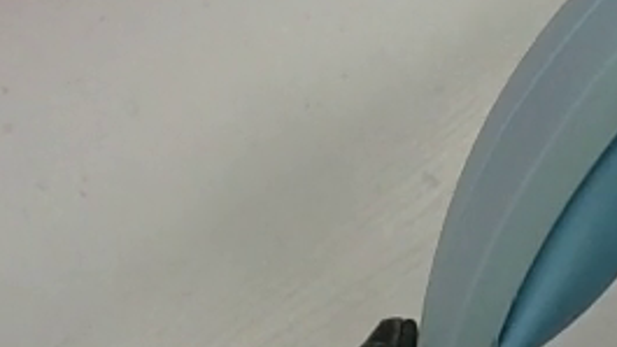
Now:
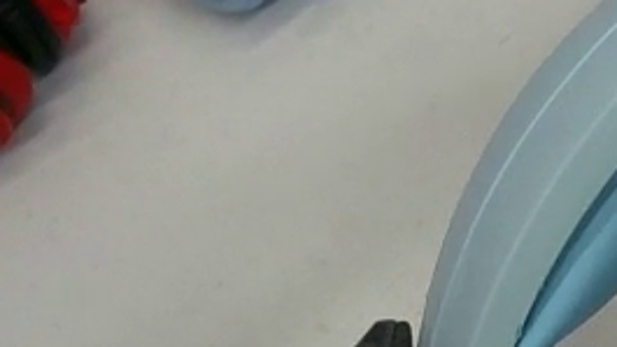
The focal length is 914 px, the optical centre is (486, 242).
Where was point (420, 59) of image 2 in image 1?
out of view
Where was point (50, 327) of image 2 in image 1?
[94, 138]
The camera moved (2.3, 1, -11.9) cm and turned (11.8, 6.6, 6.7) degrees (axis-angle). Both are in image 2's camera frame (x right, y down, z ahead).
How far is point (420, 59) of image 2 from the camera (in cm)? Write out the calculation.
In image 1: out of view, so can't triangulate
Depth ≈ 54.3 cm
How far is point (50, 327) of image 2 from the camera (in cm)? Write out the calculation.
In image 1: (94, 138)
Lens distortion: small
Without the rotation = (94, 138) rotated by (-11.8, -6.6, -6.7) degrees = (-38, 382)
Disparity in x = -38 - 50 = -88 px
Pixels from centre = -38 - 486 = -524 px
Depth = (focal length × move right - pixels from centre × move ahead) / disparity = (914 × 2.3 - (-524) × (-11.9)) / (-88) = (2102.2 - 6235.6) / (-88) = -4133.4 / (-88) = 47.0 cm
